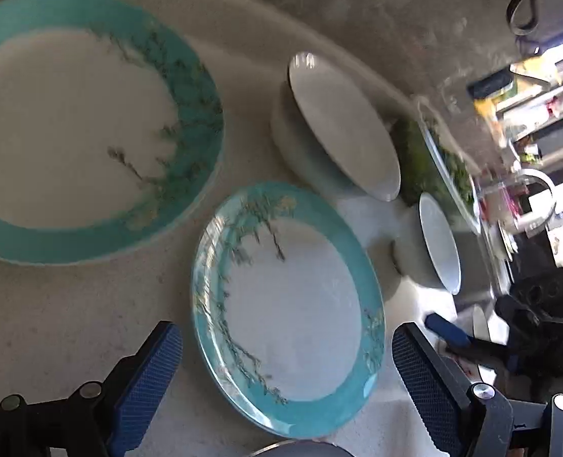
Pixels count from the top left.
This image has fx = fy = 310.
**Quick check: how far is the spot at pixel <382, 359> from the spot at pixel <129, 77>? (Unit: cm) Leave out the unit.**
34.3

**Compute the depth of the spot at pixel <276, 238> in camera coordinates. (Unit: cm) Leave out the unit.**
25.9

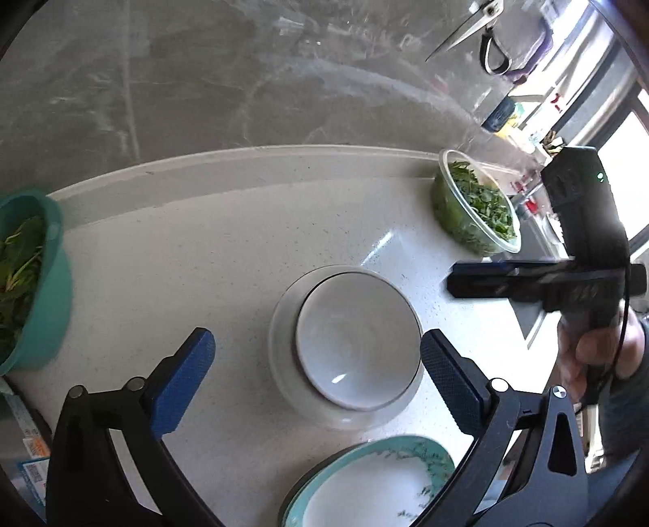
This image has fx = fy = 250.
**Quick check: how far is the spot at pixel <295, 99> from the spot at pixel <471, 111>? (Unit: cm) Leave out the unit.**
40.9

**Compute the depth of the spot at pixel <258, 215> in camera coordinates. (Unit: cm) Leave out the unit.**
31.7

